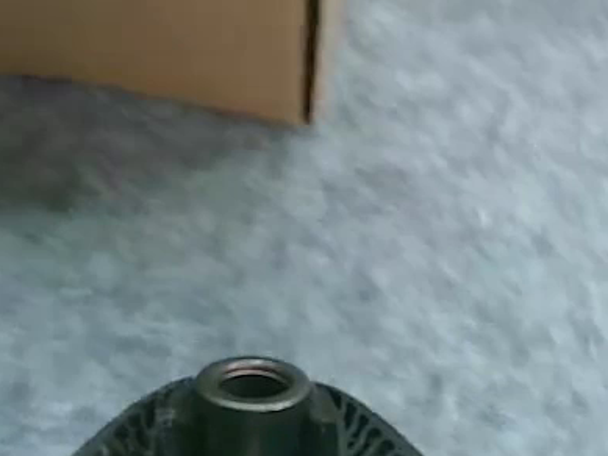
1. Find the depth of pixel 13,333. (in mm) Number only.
160
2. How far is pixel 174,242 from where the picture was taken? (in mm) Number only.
169
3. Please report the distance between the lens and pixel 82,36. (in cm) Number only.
15.7
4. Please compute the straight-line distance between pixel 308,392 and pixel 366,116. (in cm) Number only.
9.0
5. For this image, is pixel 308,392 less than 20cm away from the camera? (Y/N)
Y
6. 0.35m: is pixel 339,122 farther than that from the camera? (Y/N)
N
